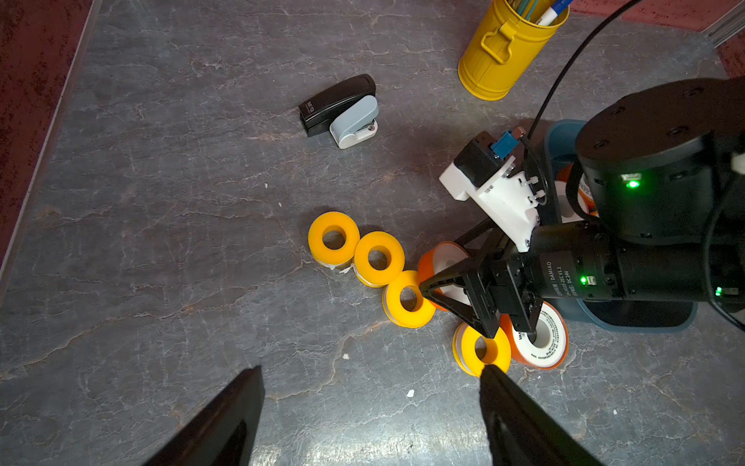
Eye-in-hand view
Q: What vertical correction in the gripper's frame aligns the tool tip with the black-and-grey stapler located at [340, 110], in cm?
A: For the arm to point straight at the black-and-grey stapler located at [340, 110], its up/down shift in the gripper frame is 6.5 cm up.
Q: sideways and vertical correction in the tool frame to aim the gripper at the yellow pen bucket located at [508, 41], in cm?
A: In the gripper's own frame, pointing the fingers straight at the yellow pen bucket located at [508, 41] calls for a shift of 17.5 cm to the right and 13.9 cm up.
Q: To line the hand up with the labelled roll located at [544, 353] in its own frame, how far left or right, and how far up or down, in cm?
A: Aligning the claw with the labelled roll located at [544, 353] in the tool frame takes 19.8 cm to the right and 16.1 cm down.
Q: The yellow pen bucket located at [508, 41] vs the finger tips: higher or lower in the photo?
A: In the photo, the yellow pen bucket located at [508, 41] appears higher than the finger tips.
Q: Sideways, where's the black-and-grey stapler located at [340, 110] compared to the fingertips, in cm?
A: About 3.7 cm to the left.
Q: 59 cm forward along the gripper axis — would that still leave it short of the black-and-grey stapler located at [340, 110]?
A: no
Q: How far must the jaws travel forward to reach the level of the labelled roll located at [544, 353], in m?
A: The labelled roll located at [544, 353]: 0.142 m.
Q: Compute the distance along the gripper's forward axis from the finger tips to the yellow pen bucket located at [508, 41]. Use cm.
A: The yellow pen bucket located at [508, 41] is 33.3 cm ahead.
